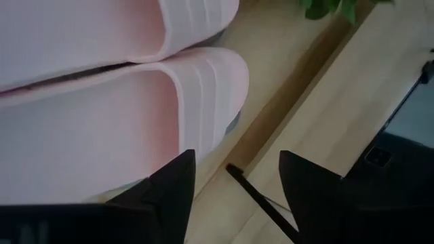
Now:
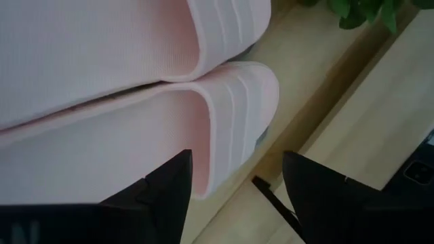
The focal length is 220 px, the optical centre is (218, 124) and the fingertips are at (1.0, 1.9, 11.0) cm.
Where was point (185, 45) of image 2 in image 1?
[150, 24]
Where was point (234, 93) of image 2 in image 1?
[202, 76]
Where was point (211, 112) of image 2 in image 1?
[179, 92]
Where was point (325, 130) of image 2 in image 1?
[293, 117]
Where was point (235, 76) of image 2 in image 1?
[204, 59]
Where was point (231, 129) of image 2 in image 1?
[200, 112]
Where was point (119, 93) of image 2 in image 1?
[82, 73]
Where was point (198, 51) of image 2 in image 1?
[163, 32]
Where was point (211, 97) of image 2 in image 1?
[179, 78]
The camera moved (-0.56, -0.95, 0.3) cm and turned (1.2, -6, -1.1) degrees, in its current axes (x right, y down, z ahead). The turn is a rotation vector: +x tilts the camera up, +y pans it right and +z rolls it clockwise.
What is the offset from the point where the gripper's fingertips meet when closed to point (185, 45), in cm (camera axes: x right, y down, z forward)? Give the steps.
Match in image 1: (150, 24)
Lens distortion: small
With the camera's turn undone = (150, 24) rotated by (-1.2, 6, 1.1) degrees = (177, 31)
Disparity in y = 31 - 45 = -14 px
Pixels from centre = 31 - 124 = -93 px
Depth = (focal length * move down - pixels from centre * move ahead) / disparity = (220 * (-0.95) - (-93) * 0.3) / (-14) = (-209 - (-27.9)) / (-14) = -181.1 / (-14) = 12.9 cm
Right of the camera = (x - centre x) * depth / focal length = (185 - 218) * 12.9 / 220 = -1.9 cm
Down from the camera = (y - centre y) * depth / focal length = (45 - 124) * 12.9 / 220 = -4.6 cm
From the fingertips = (right, down, depth) - fingertips = (-1.9, -4.6, 12.9) - (1.0, 1.9, 11.0) = (-2.9, -6.5, 1.9) cm
Would the fingertips close on that exact spot? no
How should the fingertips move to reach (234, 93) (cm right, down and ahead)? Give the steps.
Match in image 1: (202, 76)
Lens distortion: small
With the camera's turn undone = (202, 76) rotated by (-1.2, 6, 1.1) degrees = (226, 81)
Disparity in y = 81 - 93 = -12 px
Pixels from centre = 81 - 124 = -43 px
Depth = (focal length * move down - pixels from centre * move ahead) / disparity = (220 * (-0.95) - (-43) * 0.3) / (-12) = (-209 - (-12.9)) / (-12) = -196.1 / (-12) = 16.3 cm
Right of the camera = (x - centre x) * depth / focal length = (234 - 218) * 16.3 / 220 = 1.2 cm
Down from the camera = (y - centre y) * depth / focal length = (93 - 124) * 16.3 / 220 = -2.3 cm
From the fingertips = (right, down, depth) - fingertips = (1.2, -2.3, 16.3) - (1.0, 1.9, 11.0) = (0.2, -4.2, 5.3) cm
Would the fingertips close on that exact spot? no
